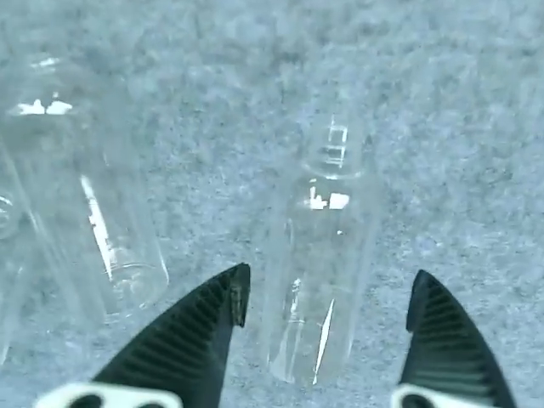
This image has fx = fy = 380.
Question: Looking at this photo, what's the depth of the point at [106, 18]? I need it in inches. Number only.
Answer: 5.5

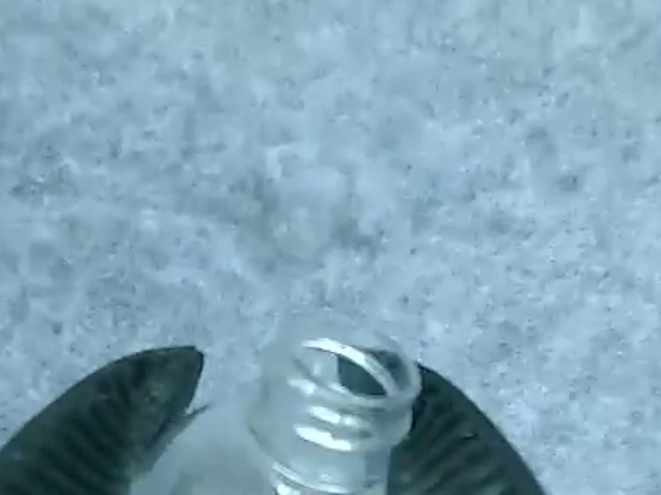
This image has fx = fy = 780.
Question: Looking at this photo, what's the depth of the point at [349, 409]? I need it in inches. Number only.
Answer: 4.2

